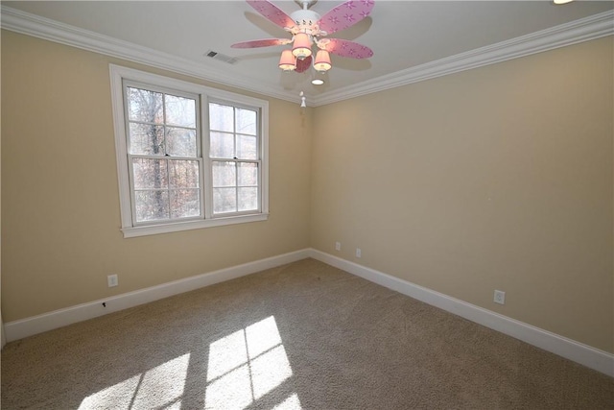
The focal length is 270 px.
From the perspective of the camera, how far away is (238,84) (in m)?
3.19

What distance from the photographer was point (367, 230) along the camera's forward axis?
11.4 feet

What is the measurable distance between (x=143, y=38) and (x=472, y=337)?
3.86 metres

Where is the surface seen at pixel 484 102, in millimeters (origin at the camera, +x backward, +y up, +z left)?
(-2412, 926, -1605)

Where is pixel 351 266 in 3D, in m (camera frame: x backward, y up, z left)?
(-3.70, -0.85, -0.62)

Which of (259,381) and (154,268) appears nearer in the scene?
(259,381)

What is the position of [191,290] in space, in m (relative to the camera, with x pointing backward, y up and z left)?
(-3.09, -0.99, 1.34)

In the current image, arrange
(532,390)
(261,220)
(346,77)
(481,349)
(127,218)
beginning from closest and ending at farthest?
(532,390) → (481,349) → (127,218) → (346,77) → (261,220)

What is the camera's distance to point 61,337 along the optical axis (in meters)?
2.22

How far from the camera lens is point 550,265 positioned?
2.17m

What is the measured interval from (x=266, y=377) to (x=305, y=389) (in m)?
0.29

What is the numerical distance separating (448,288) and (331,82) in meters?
2.67

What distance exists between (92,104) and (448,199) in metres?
3.43

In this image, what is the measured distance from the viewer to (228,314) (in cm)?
264

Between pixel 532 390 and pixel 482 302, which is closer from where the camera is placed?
pixel 532 390

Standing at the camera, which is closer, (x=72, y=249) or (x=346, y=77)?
(x=72, y=249)

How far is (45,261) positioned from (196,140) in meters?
1.71

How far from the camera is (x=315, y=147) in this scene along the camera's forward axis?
4.06 metres

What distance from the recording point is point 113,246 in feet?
8.41

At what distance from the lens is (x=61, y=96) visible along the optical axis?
221 cm

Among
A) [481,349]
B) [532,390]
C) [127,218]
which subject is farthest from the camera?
[127,218]

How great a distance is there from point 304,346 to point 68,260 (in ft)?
7.19

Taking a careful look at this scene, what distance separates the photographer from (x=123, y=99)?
2.48 meters
